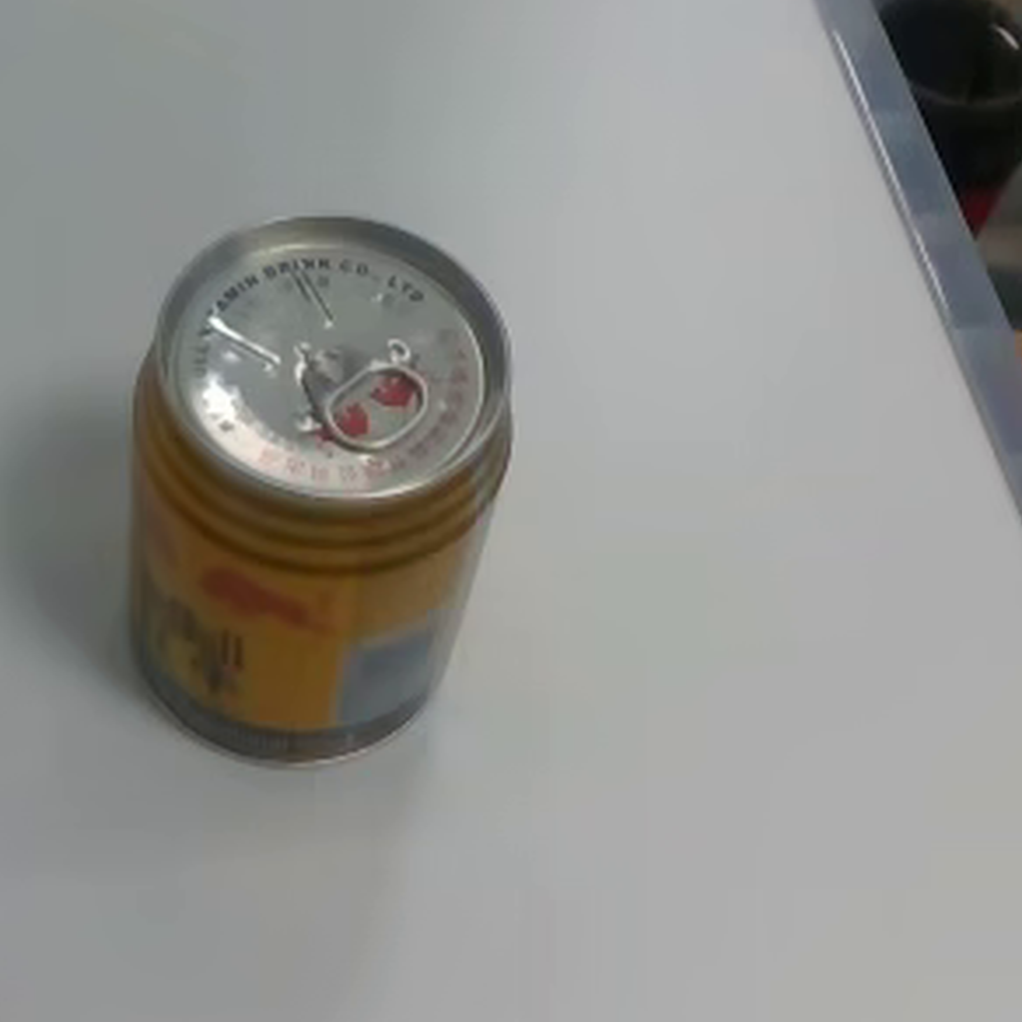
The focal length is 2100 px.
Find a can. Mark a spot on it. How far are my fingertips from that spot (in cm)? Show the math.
Where the fingertips would meet: at (333, 938), depth ≈ 12.0 cm
Can: at (323, 369), depth ≈ 34.8 cm
Forward = object depth - fingertip depth = 34.8 - 12.0 = 22.8 cm
Right of the fingertips ≈ 0.7 cm
Down from the fingertips ≈ -3.5 cm
Total distance = sqrt(forward^2 + right^2 + down^2) = sqrt(22.8^2 + 0.7^2 + (-3.5)^2) = 23.1 cm
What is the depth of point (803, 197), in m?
0.495
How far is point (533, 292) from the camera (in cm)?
47.3
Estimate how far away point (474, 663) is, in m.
0.416
